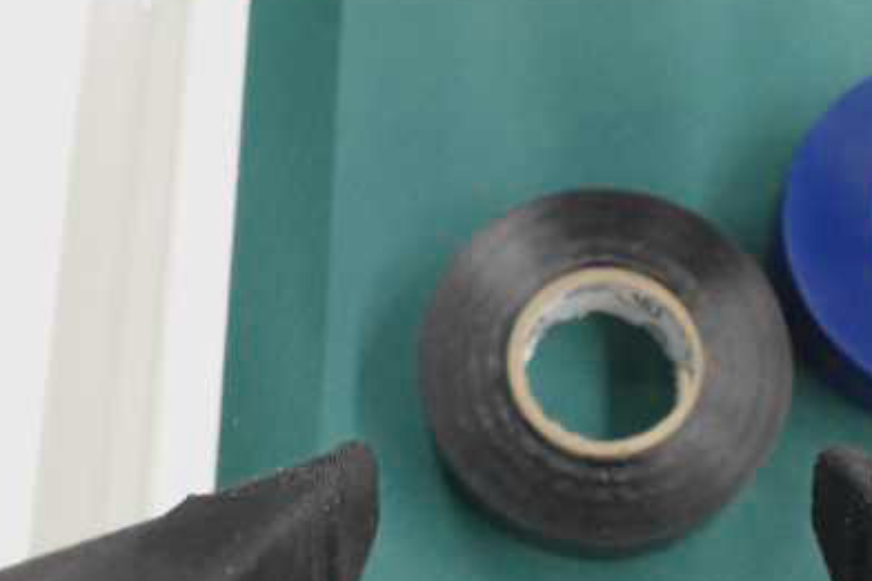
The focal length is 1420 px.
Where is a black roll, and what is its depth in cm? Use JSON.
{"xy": [626, 254], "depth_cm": 27.2}
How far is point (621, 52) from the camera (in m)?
0.304
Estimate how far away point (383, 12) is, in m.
0.302
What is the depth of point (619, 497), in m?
0.260
